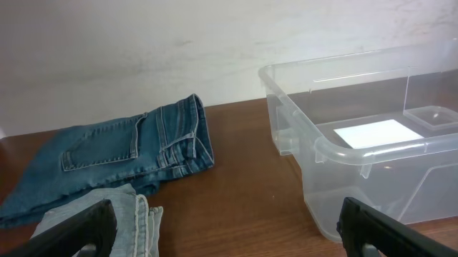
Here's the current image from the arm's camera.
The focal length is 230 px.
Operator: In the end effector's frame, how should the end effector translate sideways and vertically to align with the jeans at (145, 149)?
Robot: Left by 150 mm / down by 141 mm.
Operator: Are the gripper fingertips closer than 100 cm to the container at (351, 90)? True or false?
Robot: True.
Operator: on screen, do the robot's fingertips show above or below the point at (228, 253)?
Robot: Above.
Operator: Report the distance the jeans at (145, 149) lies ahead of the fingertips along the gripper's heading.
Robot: 282 mm.
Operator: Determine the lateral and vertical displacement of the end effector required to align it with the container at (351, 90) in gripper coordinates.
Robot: Right by 230 mm / down by 55 mm.
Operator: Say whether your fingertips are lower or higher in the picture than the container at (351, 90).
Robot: Lower.
